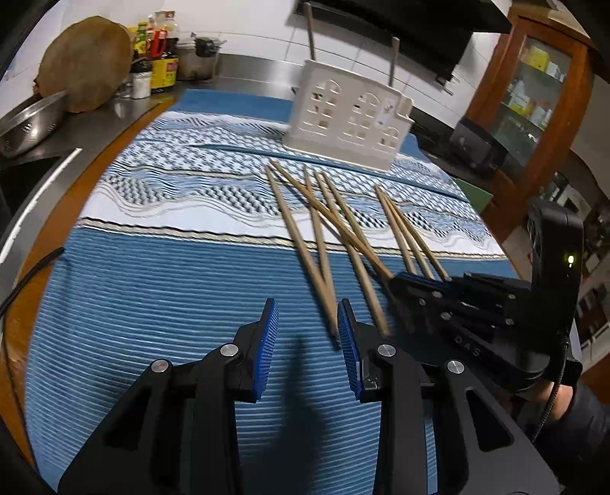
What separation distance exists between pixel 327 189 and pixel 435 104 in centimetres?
133.2

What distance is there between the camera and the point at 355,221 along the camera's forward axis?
259mm

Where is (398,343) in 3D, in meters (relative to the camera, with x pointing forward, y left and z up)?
(0.172, -0.075, -0.080)

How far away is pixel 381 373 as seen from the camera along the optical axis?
6.7cm

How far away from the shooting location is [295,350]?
149 mm

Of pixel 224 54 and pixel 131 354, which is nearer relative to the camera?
pixel 131 354

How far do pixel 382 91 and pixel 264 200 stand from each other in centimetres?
23.4

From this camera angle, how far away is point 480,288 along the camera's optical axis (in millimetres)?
156

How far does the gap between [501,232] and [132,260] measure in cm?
155.8

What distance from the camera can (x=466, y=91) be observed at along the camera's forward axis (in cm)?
98.5

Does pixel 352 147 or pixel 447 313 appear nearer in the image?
pixel 447 313

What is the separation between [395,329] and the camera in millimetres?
181

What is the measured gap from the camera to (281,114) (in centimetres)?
46.4

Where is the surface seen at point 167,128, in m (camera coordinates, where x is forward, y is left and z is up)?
(0.303, 0.231, 0.196)

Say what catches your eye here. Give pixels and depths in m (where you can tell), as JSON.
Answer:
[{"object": "black cable", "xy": [23, 282]}, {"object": "cloth", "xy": [151, 285], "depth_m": 0.145}, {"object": "wooden cabinet", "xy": [534, 94]}, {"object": "holder", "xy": [350, 122], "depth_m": 0.309}]

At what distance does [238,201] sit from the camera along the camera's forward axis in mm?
233

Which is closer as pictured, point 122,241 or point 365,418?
point 365,418

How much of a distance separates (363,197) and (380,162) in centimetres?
10.6
